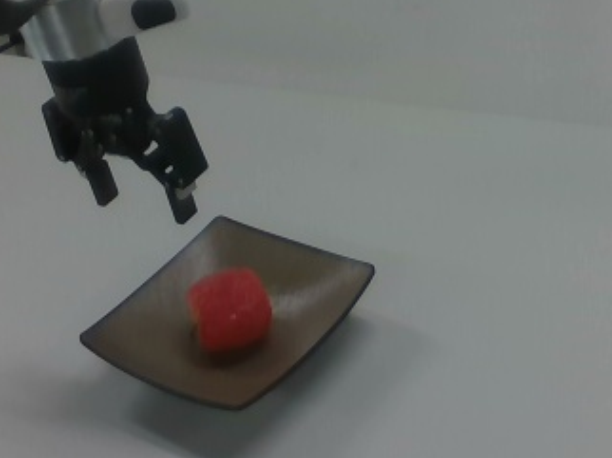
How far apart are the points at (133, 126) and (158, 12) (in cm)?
9.9
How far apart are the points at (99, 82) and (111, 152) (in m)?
0.087
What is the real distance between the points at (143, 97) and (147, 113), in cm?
1.4
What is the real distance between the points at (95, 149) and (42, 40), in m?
0.139
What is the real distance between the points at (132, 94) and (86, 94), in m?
0.036
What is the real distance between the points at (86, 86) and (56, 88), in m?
0.031
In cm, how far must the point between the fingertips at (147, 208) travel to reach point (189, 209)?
5.8
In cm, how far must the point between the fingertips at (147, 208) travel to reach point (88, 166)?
6.1
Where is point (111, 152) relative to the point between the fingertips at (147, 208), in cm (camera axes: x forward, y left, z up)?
-3.7, 2.4, 4.7
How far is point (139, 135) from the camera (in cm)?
91.8
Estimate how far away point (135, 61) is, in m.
0.903
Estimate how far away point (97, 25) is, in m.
0.857
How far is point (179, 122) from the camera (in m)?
0.905
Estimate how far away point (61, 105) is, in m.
0.907
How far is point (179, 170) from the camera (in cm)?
91.1
